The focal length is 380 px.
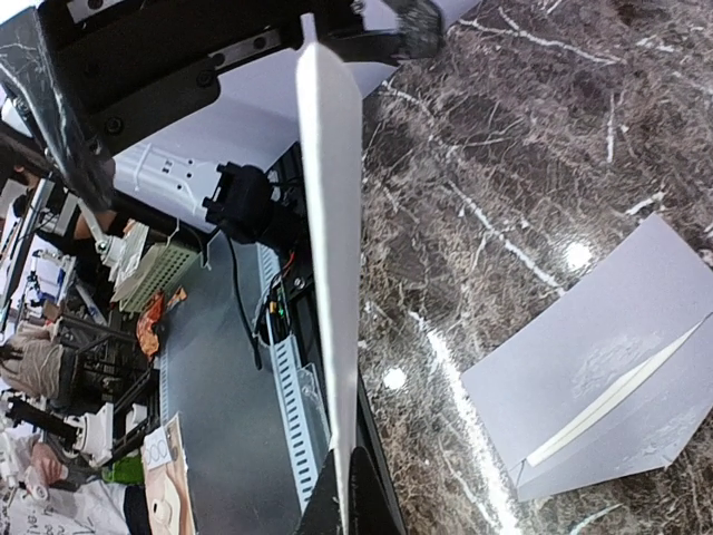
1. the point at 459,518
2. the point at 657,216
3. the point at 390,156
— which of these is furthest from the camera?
the point at 390,156

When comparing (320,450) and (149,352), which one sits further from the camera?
(149,352)

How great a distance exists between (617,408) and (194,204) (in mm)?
467

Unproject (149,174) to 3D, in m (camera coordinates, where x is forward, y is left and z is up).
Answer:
(0.397, 0.229, 0.109)

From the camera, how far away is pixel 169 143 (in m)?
0.59

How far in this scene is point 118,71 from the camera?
11.2 cm

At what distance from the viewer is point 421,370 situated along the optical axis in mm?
342

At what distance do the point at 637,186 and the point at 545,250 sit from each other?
103mm

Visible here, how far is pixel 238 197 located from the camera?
0.44 metres

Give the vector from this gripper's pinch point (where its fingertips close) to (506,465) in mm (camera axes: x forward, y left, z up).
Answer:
(160, -125, -102)

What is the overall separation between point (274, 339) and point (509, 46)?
49.6 centimetres

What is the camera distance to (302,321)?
1.562 ft

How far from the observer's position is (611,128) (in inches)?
11.14

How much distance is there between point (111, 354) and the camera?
298.1 centimetres

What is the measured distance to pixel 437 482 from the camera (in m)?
0.29

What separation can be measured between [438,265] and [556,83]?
245 mm

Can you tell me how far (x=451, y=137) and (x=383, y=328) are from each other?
0.763 ft

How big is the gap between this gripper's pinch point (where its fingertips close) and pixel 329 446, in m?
0.32

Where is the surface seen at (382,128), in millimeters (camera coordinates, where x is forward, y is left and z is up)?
(510, -52, 195)

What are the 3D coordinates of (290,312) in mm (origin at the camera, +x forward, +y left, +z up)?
(498, 73, -58)

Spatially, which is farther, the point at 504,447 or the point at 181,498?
the point at 181,498

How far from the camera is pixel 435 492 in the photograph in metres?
0.28

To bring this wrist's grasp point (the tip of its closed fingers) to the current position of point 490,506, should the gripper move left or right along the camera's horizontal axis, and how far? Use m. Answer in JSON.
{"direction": "right", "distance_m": 0.115}

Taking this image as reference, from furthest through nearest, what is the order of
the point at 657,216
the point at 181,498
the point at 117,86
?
the point at 181,498 → the point at 657,216 → the point at 117,86

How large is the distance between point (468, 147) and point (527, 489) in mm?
344

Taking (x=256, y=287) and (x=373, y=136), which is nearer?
(x=373, y=136)

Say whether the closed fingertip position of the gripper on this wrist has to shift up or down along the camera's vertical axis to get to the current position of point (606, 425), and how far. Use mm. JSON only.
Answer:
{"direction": "down", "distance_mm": 61}
